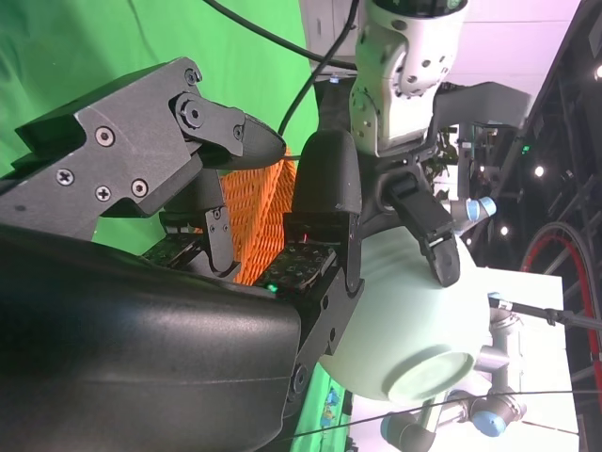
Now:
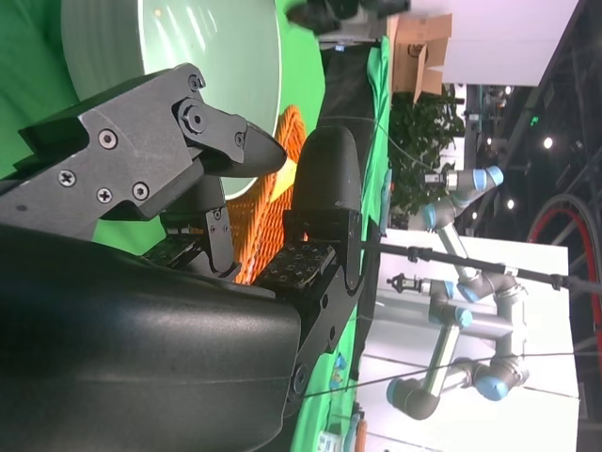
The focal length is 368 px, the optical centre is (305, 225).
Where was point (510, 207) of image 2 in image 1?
[504, 234]
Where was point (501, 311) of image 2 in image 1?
[497, 342]
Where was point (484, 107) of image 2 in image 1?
[477, 136]
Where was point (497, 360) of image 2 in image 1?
[493, 393]
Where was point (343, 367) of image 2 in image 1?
[335, 403]
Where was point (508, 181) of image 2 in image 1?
[501, 208]
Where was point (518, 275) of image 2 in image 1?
[513, 309]
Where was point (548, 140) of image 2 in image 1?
[540, 169]
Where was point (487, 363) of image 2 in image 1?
[484, 397]
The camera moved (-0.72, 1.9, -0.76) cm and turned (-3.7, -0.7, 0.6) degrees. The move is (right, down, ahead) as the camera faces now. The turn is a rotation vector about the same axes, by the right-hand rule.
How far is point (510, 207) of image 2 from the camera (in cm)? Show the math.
In image 1: (504, 234)
Lens distortion: small
With the camera's turn undone = (504, 234) rotated by (3.7, 0.7, -0.6) degrees = (510, 208)
Shift in y = 208 - 207 = 1 px, too small to triangulate
Depth by eye ≈ 536.3 cm
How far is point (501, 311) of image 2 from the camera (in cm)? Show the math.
In image 1: (497, 342)
Lens distortion: small
With the camera's turn undone = (497, 342) rotated by (3.7, 0.7, -0.6) degrees = (500, 315)
Shift in y = 315 - 311 = 4 px, too small to triangulate
Depth by eye ≈ 167.6 cm
